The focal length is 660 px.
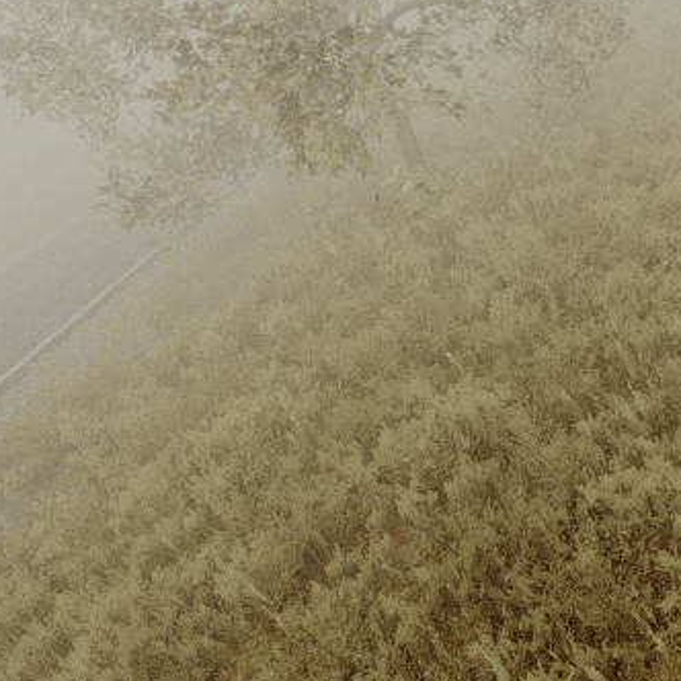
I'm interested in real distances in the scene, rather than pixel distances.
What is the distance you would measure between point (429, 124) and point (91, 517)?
10.5 meters

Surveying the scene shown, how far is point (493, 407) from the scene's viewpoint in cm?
580

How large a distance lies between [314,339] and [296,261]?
93.2 inches

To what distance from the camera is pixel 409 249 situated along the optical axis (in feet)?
27.2

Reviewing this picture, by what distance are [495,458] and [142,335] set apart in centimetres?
693

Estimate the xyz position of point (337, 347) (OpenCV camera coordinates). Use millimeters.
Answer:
(19, 28, 7968)

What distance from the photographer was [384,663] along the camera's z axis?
13.2 ft

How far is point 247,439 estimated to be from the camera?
6.63m

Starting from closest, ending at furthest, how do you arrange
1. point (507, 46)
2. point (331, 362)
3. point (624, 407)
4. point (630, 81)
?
point (624, 407) < point (331, 362) < point (507, 46) < point (630, 81)

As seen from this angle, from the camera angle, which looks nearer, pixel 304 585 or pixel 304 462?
pixel 304 585

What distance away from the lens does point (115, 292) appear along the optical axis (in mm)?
13825

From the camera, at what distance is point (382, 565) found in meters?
5.06

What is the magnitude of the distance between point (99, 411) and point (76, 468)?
45.8 inches

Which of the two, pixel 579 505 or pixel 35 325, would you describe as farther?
pixel 35 325

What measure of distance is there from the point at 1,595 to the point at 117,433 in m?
1.80

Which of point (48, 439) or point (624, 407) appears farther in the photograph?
point (48, 439)

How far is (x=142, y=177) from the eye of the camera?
40.3ft

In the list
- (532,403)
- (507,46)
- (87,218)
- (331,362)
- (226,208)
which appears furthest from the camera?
(87,218)

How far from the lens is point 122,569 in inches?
265

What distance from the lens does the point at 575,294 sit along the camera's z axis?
22.5 feet

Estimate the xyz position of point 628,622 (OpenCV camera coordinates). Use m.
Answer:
(1.72, 1.63, 3.95)

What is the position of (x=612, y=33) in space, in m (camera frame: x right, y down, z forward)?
(4.02, -4.55, 8.66)

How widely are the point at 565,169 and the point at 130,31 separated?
25.2ft
